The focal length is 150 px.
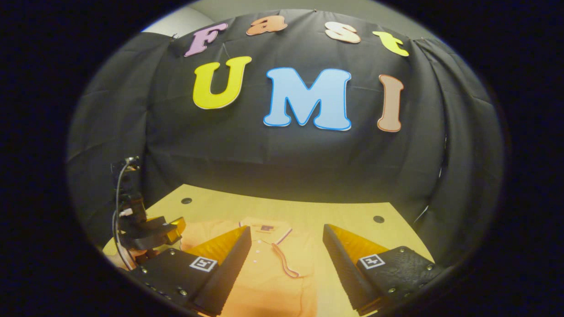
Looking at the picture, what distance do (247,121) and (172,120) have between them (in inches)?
18.87

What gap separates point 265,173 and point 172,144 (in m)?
0.584

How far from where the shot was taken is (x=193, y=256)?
6.1cm

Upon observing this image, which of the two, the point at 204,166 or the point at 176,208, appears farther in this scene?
the point at 204,166

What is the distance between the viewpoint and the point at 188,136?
63.3cm

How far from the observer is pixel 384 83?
1.406ft

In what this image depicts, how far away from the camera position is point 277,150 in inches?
23.39

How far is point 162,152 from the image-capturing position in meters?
0.684

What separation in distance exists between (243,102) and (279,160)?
0.324 meters

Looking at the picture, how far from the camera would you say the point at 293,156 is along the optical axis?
592mm

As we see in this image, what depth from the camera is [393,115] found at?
46.6cm

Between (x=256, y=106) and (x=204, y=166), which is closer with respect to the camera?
(x=256, y=106)

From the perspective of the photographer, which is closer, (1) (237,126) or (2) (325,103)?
(2) (325,103)

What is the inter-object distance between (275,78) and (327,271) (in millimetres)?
775

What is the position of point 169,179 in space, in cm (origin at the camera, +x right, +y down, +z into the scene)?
(-74.0, 14.1, 73.0)

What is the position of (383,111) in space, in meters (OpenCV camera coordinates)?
(0.424, -0.230, 0.474)

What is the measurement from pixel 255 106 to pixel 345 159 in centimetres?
44.6

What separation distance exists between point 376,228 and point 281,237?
36.2cm

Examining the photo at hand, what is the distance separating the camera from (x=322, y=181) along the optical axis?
60.3 cm

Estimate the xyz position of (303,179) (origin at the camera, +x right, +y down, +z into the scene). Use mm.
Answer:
(93, 102, 611)

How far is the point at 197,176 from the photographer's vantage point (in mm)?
686
